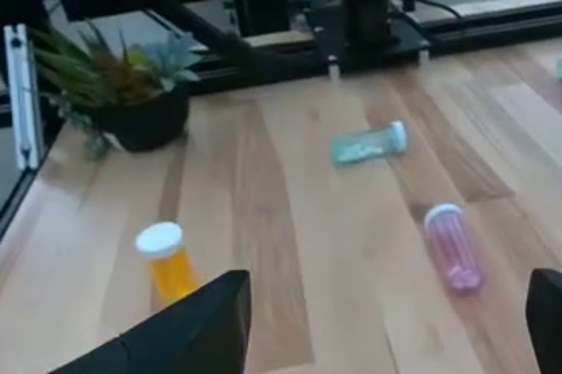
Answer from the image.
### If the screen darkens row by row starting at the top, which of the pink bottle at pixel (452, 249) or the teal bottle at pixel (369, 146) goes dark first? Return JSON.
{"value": "the teal bottle"}

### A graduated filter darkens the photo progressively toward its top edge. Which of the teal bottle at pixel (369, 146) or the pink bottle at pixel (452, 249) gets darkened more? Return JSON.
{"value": "the teal bottle"}

